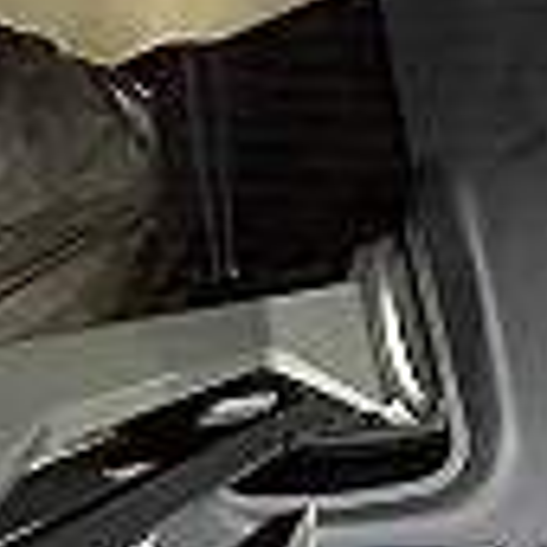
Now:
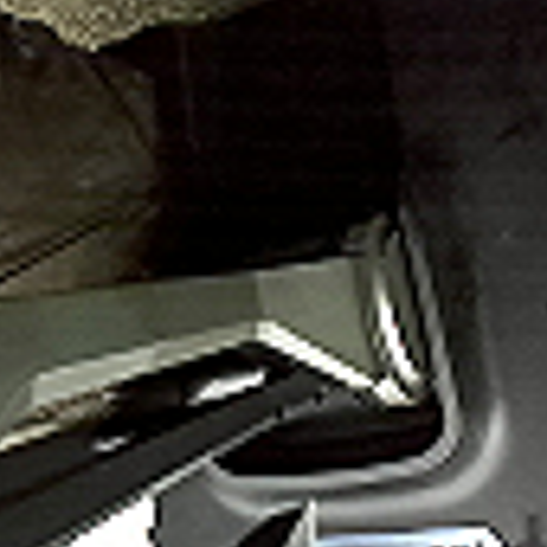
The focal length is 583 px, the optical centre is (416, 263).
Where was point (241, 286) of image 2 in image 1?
[249, 314]
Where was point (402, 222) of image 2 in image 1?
[408, 241]
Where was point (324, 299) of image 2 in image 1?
[332, 325]
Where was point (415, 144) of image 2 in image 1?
[422, 164]
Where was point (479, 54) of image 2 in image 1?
[485, 74]
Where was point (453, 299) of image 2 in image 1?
[460, 319]
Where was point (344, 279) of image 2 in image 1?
[351, 305]
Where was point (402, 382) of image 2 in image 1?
[408, 402]
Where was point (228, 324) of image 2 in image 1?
[236, 354]
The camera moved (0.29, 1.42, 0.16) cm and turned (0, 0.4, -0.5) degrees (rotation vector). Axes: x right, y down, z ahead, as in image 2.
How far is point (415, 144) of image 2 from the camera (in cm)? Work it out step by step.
Match in image 1: (422, 164)
Lens distortion: small
Corrected for the turn = (422, 164) rotated by (0, -0.4, 0.5) degrees = (419, 164)
Disparity in y = 164 − 144 = 20 px
Pixels from centre = 164 − 263 = -99 px
Depth = (focal length × move down − pixels from centre × move ahead) / disparity = (583 × 1.42 − (-99) × 0.16) / 20 = (827.86 − (-15.84)) / 20 = 843.7 / 20 = 42.2 cm
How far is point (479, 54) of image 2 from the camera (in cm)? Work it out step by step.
Match in image 1: (485, 74)
Lens distortion: small
Corrected for the turn = (485, 74) rotated by (0, -0.4, 0.5) degrees = (483, 75)
Disparity in y = 75 − 54 = 21 px
Pixels from centre = 75 − 263 = -188 px
Depth = (focal length × move down − pixels from centre × move ahead) / disparity = (583 × 1.42 − (-188) × 0.16) / 21 = (827.86 − (-30.08)) / 21 = 857.94 / 21 = 40.9 cm
